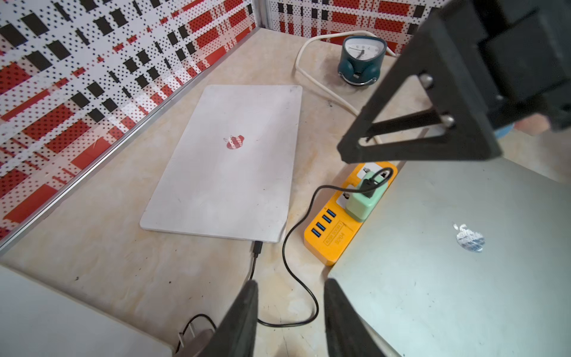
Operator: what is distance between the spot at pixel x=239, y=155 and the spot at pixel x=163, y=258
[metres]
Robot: 0.174 m
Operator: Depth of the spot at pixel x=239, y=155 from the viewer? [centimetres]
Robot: 33.3 cm
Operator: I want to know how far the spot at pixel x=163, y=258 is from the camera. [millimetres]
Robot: 271 mm
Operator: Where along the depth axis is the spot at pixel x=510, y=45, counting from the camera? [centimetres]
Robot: 7.5 cm
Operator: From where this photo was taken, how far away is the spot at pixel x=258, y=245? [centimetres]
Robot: 26.2 cm
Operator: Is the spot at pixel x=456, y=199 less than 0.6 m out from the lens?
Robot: yes
